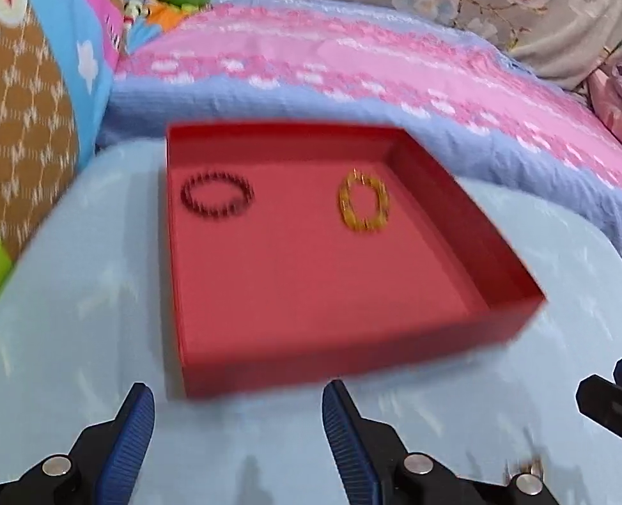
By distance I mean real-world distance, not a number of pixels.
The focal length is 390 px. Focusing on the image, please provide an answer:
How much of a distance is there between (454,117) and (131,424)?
540 millimetres

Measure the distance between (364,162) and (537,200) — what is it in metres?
0.250

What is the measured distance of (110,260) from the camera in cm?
25.8

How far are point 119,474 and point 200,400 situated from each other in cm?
13.2

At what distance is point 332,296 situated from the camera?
272 mm

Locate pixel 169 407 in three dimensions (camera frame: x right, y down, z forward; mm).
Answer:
(-75, 84, 191)

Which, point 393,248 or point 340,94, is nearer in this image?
point 393,248

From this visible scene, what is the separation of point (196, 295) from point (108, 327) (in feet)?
0.204

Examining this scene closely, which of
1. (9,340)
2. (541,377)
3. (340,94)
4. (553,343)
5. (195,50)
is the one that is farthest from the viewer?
(195,50)

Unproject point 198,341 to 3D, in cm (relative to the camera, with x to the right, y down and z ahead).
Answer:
(-6.7, 5.3, 22.4)

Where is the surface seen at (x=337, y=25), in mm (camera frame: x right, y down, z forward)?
(84, -529, 816)

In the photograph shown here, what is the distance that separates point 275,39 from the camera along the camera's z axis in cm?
63.0

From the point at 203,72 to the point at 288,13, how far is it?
536mm

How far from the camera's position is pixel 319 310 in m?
0.261

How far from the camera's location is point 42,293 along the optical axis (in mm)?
223

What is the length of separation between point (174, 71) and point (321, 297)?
368 mm

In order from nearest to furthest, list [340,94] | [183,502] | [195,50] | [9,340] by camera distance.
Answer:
1. [183,502]
2. [9,340]
3. [340,94]
4. [195,50]

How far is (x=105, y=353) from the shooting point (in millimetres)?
205

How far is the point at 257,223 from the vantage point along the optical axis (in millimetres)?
314

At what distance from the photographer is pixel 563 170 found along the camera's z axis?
49.2 cm

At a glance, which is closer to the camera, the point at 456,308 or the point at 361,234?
the point at 456,308

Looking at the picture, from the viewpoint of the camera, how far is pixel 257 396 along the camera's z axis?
0.680 ft

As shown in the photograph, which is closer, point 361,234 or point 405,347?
point 405,347
